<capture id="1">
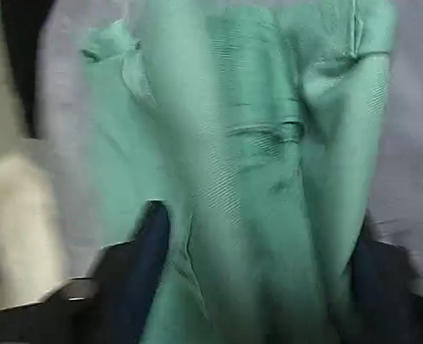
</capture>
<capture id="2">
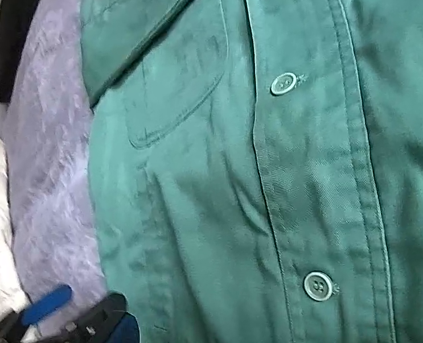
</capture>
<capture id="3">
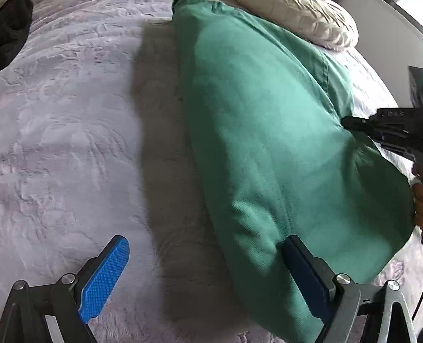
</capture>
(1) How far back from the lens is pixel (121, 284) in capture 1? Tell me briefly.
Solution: Somewhere near 0.092m.
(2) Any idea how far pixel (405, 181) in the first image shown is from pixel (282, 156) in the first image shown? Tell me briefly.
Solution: Around 0.048m.
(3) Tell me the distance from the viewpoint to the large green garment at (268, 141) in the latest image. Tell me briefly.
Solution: Around 0.127m.
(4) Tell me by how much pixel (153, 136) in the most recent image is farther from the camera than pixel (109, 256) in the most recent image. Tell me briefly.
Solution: Around 0.077m deeper.
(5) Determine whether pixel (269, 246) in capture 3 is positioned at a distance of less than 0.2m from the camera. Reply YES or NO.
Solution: YES
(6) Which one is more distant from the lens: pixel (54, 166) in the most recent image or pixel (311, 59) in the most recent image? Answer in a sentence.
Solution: Pixel (311, 59) in the most recent image is the farther one.
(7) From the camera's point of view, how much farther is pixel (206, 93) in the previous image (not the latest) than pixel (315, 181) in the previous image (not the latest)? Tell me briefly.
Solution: Looks like 0.080m.
